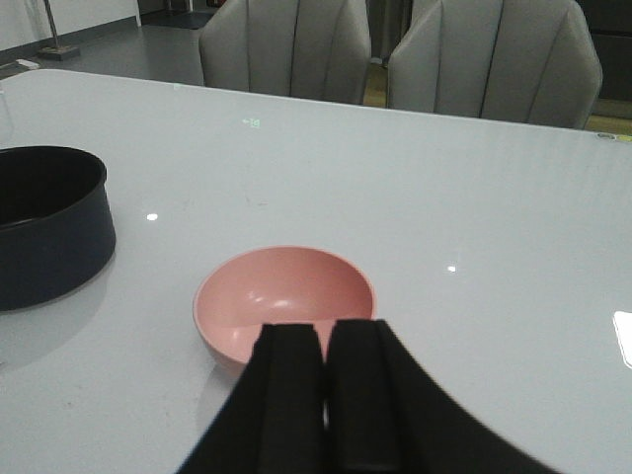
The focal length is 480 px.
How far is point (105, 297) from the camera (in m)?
0.44
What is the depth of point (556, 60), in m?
1.09
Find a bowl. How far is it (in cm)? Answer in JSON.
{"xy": [286, 283], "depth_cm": 41.0}
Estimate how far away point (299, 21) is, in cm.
132.9
